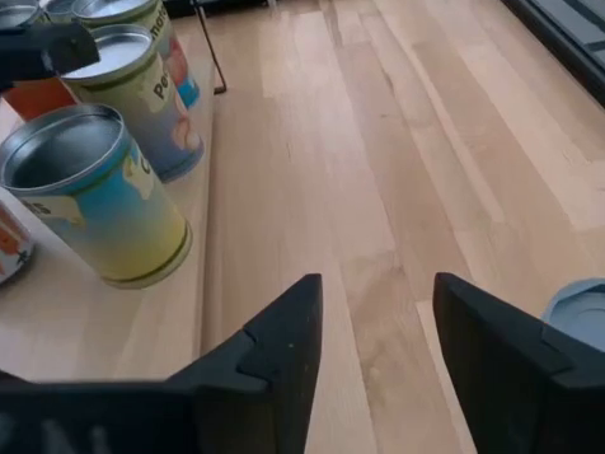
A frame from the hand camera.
Depth of the can at column 70, row 163 from the viewer? (Unit: cm)
=> I'd estimate 22.0 cm.
Looking at the can at column 70, row 163, how wide is it? (Unit: cm)
=> My estimate is 6.5 cm.
